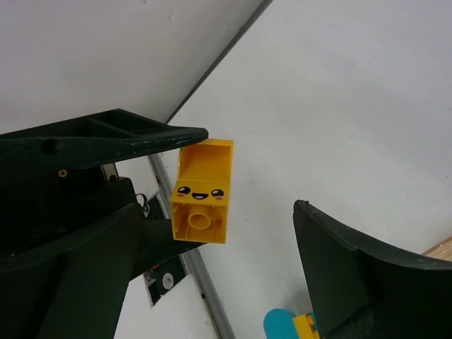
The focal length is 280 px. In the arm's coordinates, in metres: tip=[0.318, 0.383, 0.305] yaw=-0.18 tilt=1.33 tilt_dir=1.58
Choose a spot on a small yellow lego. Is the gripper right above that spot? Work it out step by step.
Small yellow lego: pixel (200, 197)
Going straight down, the gripper lands at: (217, 207)
Error right in the image: about -0.007 m
Error up in the image: about 0.006 m
Image right, in the arm's axes = (cos(yaw), sin(yaw)) = (cos(-0.18), sin(-0.18)) = (0.984, -0.179)
Image up, in the arm's axes = (-sin(yaw), cos(yaw)) = (0.179, 0.984)
Move = error right * image right + error up * image up = -0.007 * (0.984, -0.179) + 0.006 * (0.179, 0.984) = (-0.006, 0.007) m
New position = tip + move = (0.318, 0.383) + (-0.006, 0.007) = (0.312, 0.390) m
Distance to move = sqrt((-0.006)^2 + 0.007^2) = 0.009 m
Lined up (within 0.02 m)? 0.009 < 0.02, so yes
